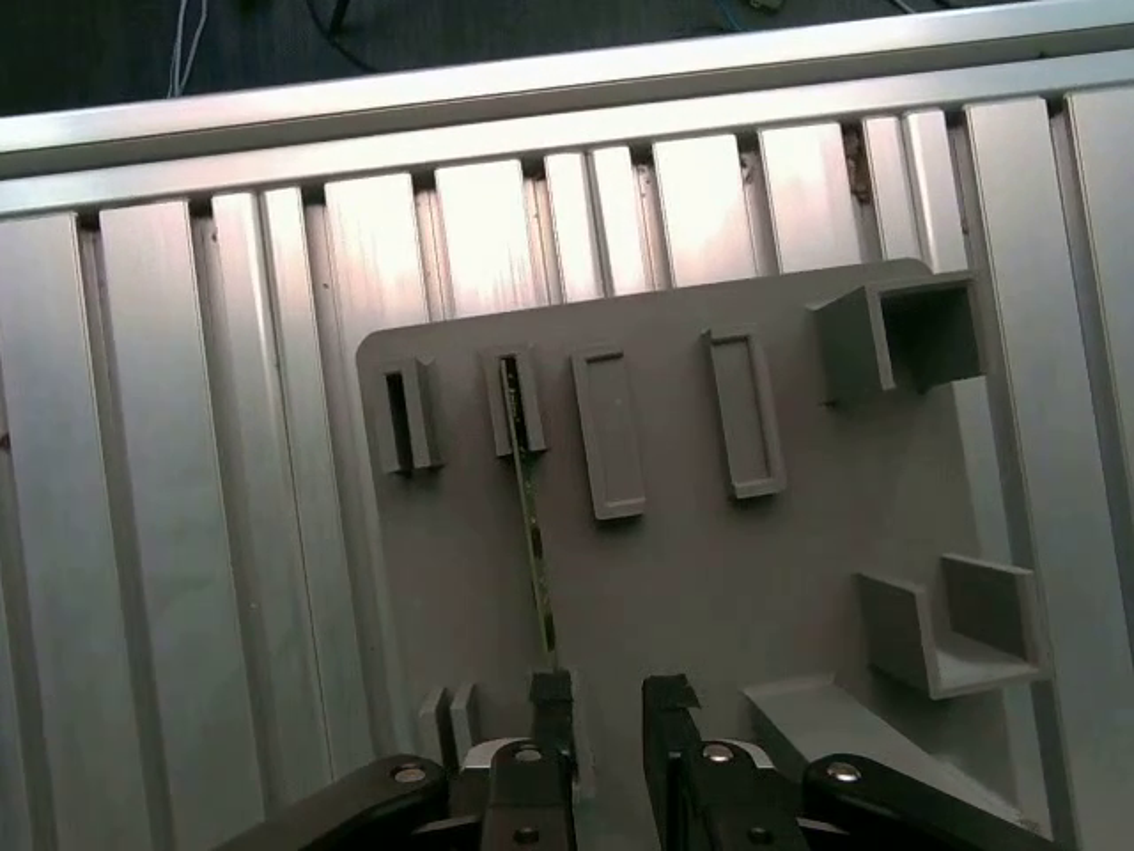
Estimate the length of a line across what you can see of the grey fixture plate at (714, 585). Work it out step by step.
Real size ≈ 20.4 cm
Edges: (396, 607), (971, 520)
Apparent size = √((971 - 396)² + (607 - 520)²) = 582 px
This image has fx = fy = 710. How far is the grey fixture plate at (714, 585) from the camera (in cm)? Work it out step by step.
Depth = focal length × real size / apparent size = 710 × 20.4 / 582 = 24.9 cm
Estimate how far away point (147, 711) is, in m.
0.241
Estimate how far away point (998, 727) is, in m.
0.247
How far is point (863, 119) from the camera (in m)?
0.259
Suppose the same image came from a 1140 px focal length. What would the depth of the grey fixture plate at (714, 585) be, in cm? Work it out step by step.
Depth = focal length × real size / apparent size = 1140 × 20.4 / 582 = 40.0 cm
